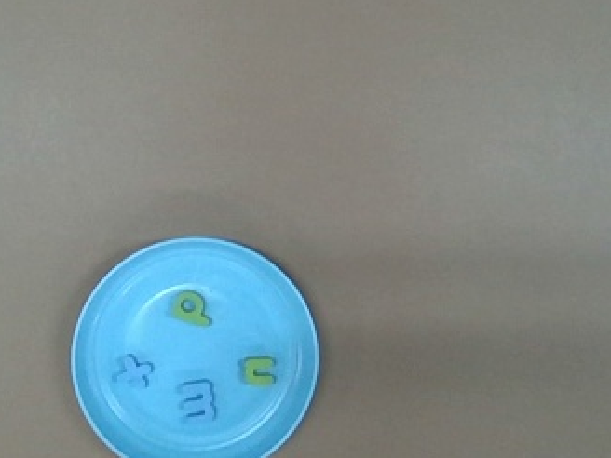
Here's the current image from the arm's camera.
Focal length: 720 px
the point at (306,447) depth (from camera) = 24.5in.
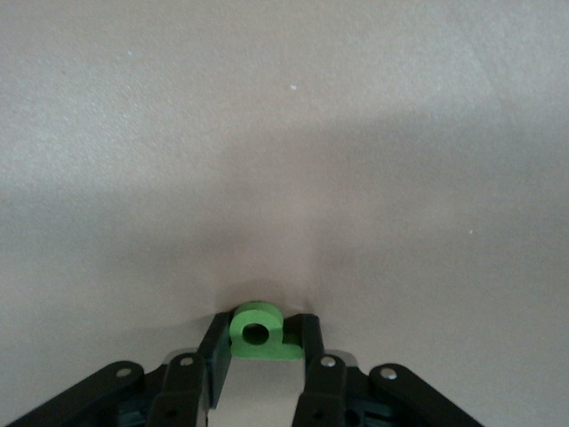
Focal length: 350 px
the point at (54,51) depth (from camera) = 5.1in.
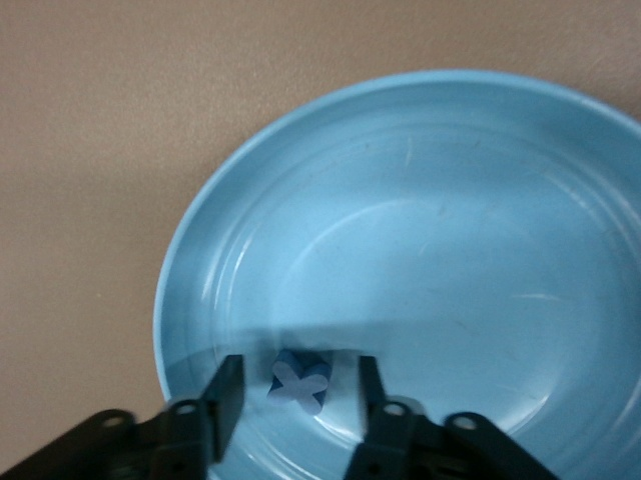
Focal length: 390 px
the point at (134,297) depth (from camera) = 6.7in.
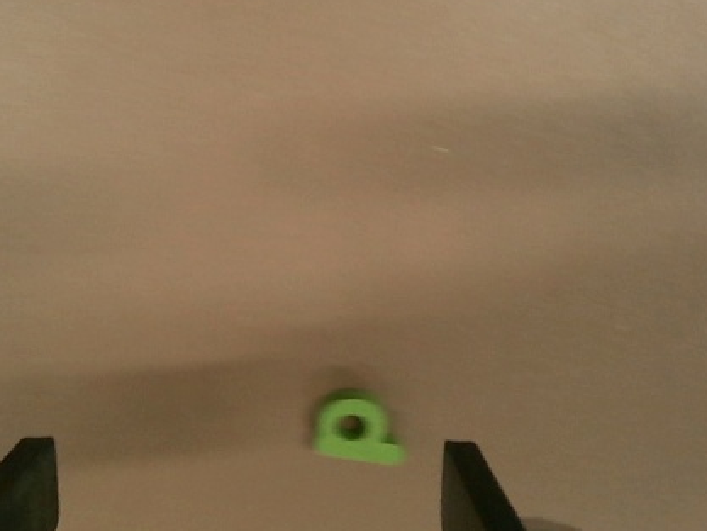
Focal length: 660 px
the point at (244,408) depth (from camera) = 9.6in.
